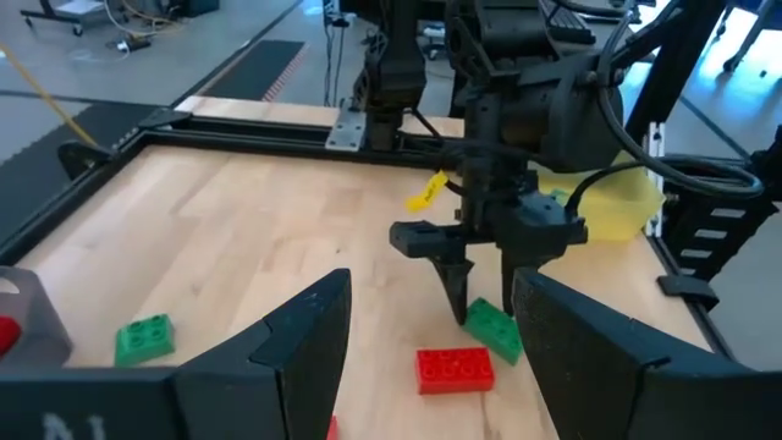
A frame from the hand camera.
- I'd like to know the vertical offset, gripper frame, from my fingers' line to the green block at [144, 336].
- Down 15.2 cm
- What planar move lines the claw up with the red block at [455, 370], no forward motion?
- Right 4.1 cm; down 17.5 cm
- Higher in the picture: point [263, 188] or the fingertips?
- Point [263, 188]
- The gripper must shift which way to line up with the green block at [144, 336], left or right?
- Left
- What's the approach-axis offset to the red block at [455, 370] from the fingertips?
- About 17.4 cm
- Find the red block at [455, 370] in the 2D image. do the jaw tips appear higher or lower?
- Higher
